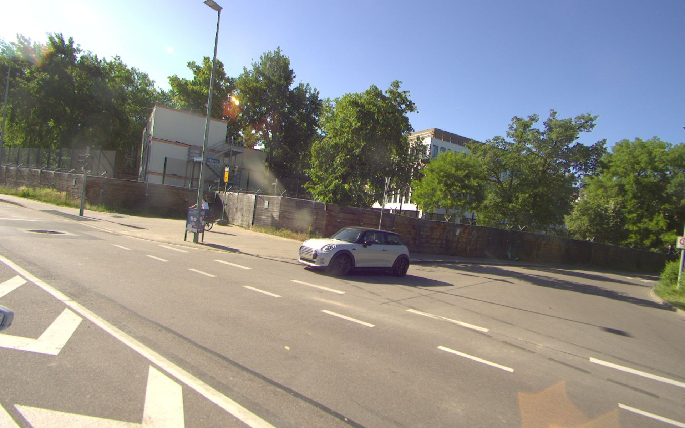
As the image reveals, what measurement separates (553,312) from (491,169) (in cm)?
2604

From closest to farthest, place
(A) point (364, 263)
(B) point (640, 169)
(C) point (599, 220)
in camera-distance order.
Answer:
(A) point (364, 263)
(C) point (599, 220)
(B) point (640, 169)

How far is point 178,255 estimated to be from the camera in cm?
1004

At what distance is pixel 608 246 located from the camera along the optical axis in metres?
33.7

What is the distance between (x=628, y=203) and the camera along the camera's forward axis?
48.8m

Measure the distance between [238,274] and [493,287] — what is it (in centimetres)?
827

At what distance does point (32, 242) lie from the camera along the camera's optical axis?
8.93 meters

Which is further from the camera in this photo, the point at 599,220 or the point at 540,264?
the point at 599,220

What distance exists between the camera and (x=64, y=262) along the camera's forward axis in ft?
23.2

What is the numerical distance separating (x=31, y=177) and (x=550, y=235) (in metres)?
46.9

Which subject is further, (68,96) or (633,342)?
(68,96)

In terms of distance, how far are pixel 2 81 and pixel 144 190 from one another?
26.1 m

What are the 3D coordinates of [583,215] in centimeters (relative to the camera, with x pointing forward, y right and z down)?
(4408, 2999, -98)

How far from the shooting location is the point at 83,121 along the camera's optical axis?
4363cm

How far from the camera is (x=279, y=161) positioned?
51971 mm

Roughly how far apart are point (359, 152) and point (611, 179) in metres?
49.0

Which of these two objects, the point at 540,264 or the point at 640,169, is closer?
the point at 540,264

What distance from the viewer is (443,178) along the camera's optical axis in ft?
81.9

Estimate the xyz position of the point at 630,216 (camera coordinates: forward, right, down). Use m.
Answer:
(47.44, 38.59, -0.90)

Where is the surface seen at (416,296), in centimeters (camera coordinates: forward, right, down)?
(834, 171, 167)

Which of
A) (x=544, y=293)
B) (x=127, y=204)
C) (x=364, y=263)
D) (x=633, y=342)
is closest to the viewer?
(x=633, y=342)

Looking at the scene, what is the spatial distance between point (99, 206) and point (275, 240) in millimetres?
13269

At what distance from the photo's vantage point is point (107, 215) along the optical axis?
66.5ft
